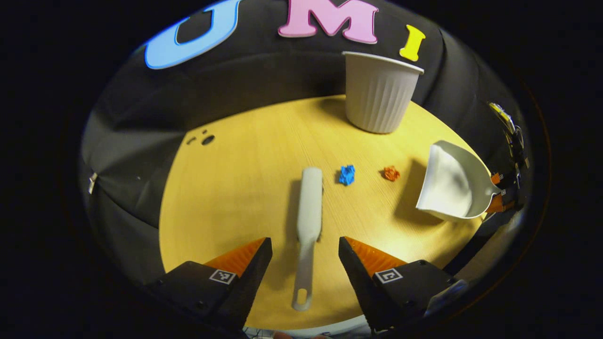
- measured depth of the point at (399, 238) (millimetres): 194
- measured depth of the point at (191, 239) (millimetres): 209
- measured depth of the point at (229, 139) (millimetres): 364
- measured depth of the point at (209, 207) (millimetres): 251
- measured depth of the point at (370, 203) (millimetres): 240
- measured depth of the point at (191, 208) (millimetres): 249
